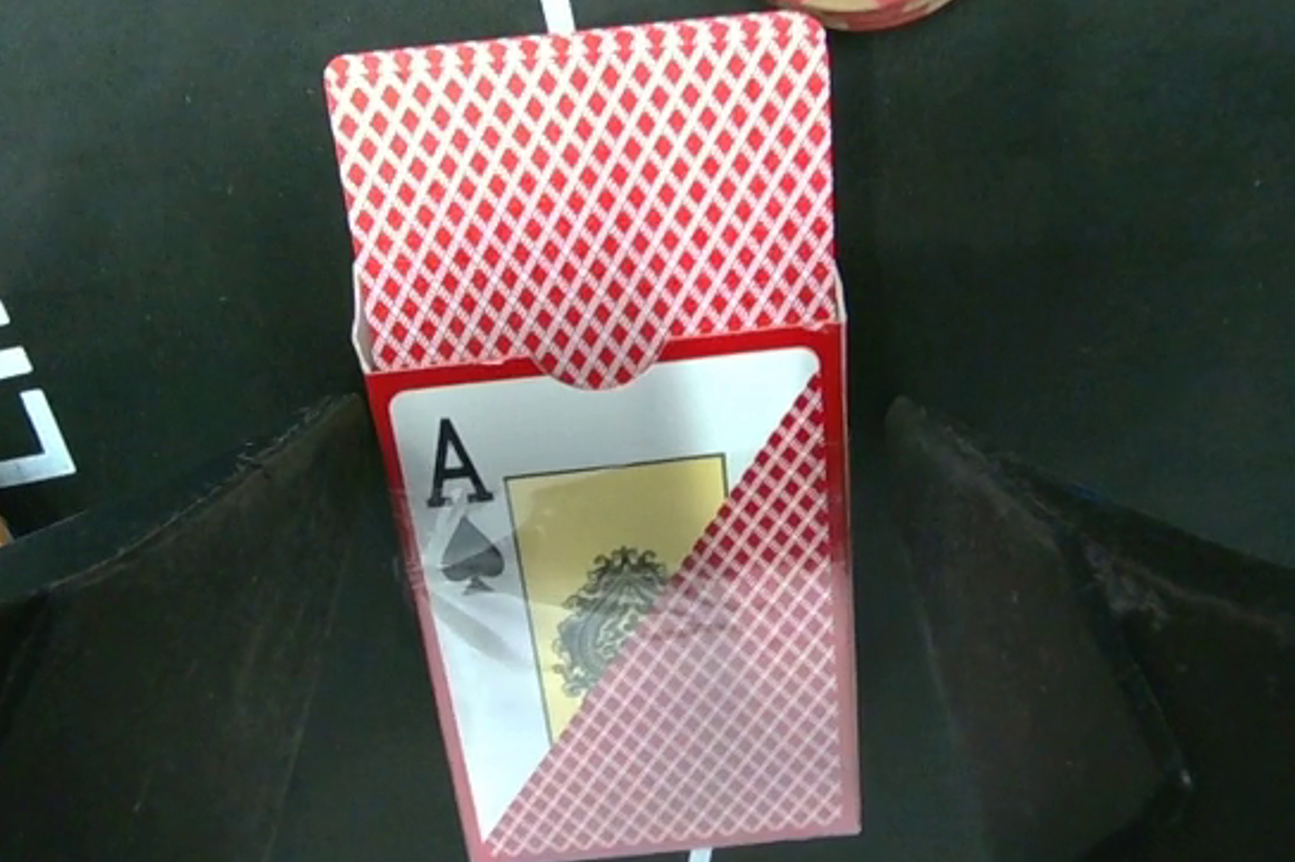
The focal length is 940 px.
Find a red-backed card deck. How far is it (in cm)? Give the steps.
Pixel: (598, 327)
Edges: (388, 465), (843, 419)
Span in pixels = sqrt((843 - 388)^2 + (465 - 419)^2) = 457 px
Real span: about 6.3 cm
Depth = focal length * real span / span in pixels = 940 * 6.3 / 457 = 13.0 cm
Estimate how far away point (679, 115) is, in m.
0.116
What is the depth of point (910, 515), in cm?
13.3
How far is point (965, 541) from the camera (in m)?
0.114
